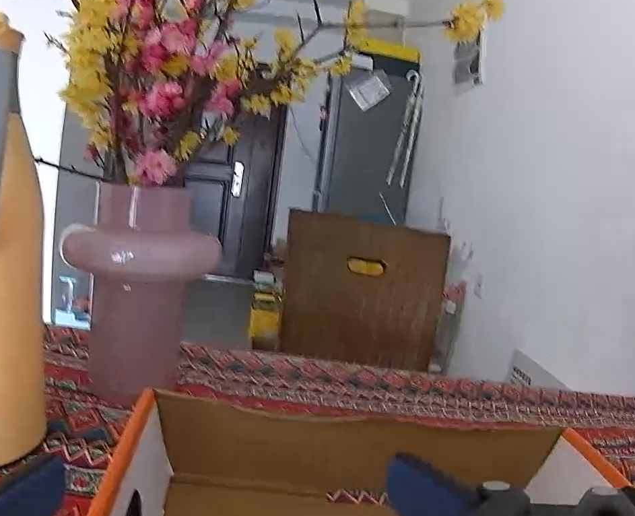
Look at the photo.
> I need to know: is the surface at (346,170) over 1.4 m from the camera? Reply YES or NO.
YES
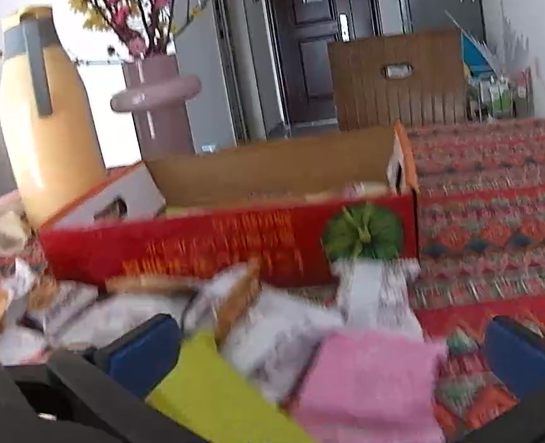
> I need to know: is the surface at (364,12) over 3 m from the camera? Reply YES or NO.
YES
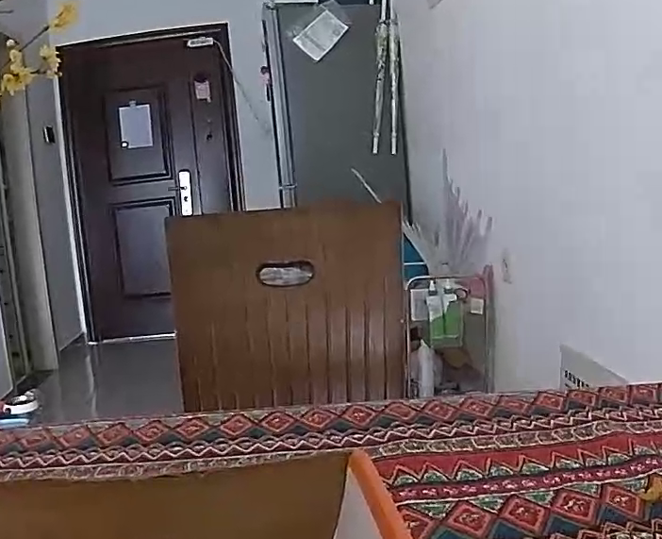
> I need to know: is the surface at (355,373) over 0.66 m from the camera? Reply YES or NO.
YES
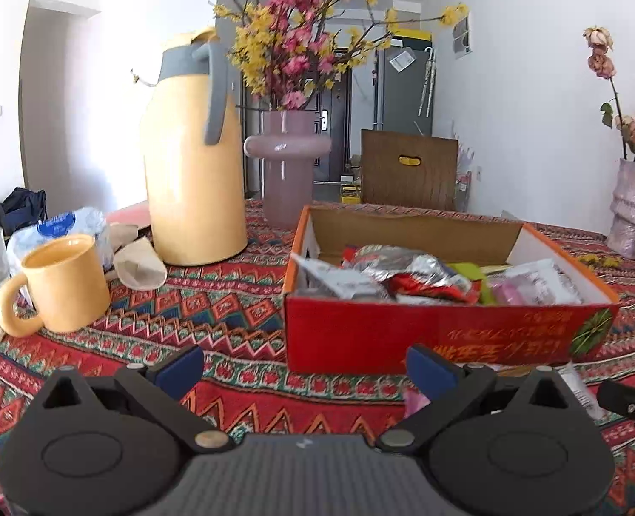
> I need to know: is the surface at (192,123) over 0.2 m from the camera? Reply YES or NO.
YES
